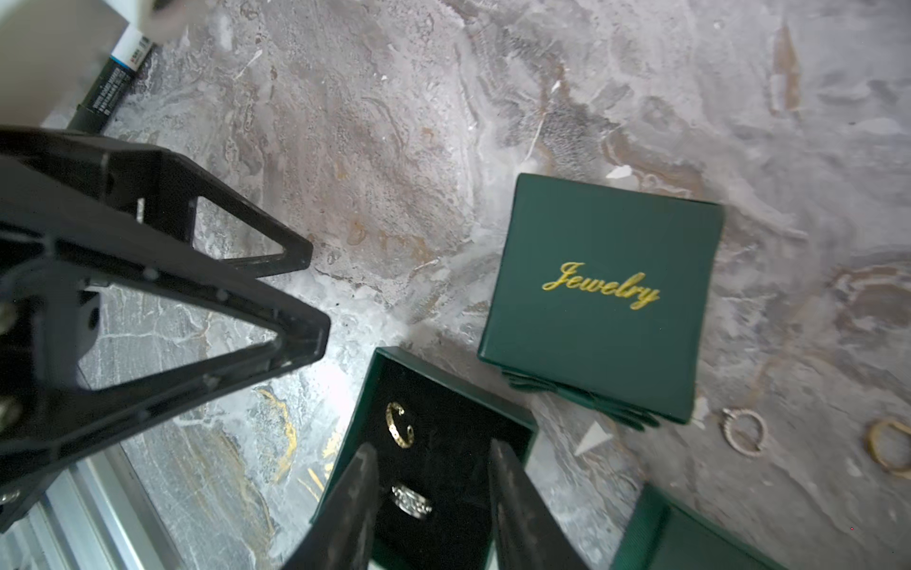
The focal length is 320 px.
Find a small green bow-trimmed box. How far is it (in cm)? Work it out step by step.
Position in the image: (593, 329)
Edges: (581, 403), (616, 189)
Size in the image = √((616 - 581)² + (403 - 189)²) = 217 px
Real size ≈ 8.7 cm
Depth = focal length · real size / size in the image = 320 · 8.7 / 217 = 12.8 cm
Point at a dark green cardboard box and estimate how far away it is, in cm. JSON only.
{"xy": [457, 414], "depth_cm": 15.8}
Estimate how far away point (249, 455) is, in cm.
19.2
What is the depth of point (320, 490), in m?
0.181
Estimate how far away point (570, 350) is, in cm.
13.4
